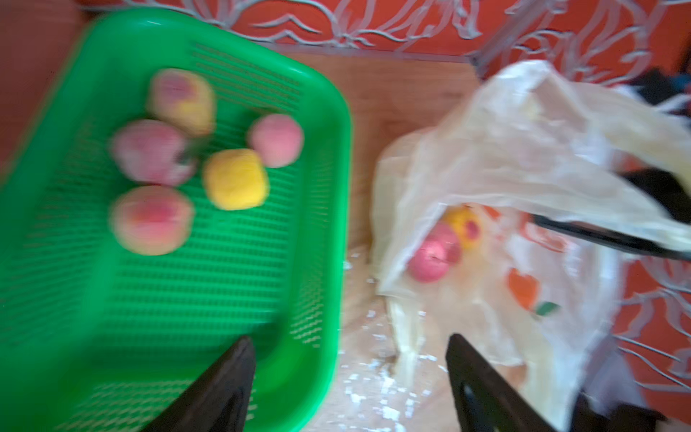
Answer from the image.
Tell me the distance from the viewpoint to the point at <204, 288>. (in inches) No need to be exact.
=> approx. 11in
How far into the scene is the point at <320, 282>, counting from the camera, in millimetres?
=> approx. 268mm
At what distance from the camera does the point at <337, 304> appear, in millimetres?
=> approx. 251mm
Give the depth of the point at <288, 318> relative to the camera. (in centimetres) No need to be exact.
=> approx. 31cm
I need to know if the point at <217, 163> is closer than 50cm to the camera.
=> yes
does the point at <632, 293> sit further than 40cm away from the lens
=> yes
